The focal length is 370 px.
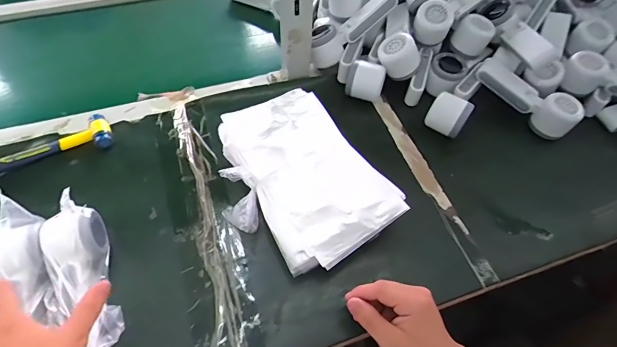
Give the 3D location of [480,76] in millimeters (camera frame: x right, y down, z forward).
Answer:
(274, -154, 594)

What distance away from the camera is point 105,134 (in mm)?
540

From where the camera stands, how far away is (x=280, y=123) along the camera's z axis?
515mm

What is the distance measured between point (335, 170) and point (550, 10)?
51.3 centimetres

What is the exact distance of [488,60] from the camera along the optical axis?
612 mm

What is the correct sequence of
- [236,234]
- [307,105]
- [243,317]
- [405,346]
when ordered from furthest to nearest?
[307,105], [236,234], [243,317], [405,346]

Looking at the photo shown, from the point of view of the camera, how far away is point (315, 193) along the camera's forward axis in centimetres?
45.2

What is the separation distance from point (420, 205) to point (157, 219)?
1.171 feet

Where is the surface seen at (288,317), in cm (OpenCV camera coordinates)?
(-2.3, 16.8, 43.3)

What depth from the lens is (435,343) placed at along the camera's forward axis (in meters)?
0.38

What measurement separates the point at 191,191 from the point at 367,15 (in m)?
0.40

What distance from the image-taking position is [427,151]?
1.905ft

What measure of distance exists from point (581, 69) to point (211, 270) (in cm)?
62.1

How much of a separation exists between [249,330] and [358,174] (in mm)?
228

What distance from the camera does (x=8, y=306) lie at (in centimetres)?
32.3

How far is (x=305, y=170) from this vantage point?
0.47 m

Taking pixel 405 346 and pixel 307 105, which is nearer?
pixel 405 346

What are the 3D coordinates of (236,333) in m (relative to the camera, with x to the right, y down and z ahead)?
(-0.080, 0.179, 0.419)

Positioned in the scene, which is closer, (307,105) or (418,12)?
(307,105)

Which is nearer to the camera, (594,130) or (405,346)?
(405,346)

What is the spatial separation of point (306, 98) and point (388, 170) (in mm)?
163

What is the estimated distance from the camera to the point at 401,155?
1.872 feet

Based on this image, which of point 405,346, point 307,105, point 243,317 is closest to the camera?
point 405,346
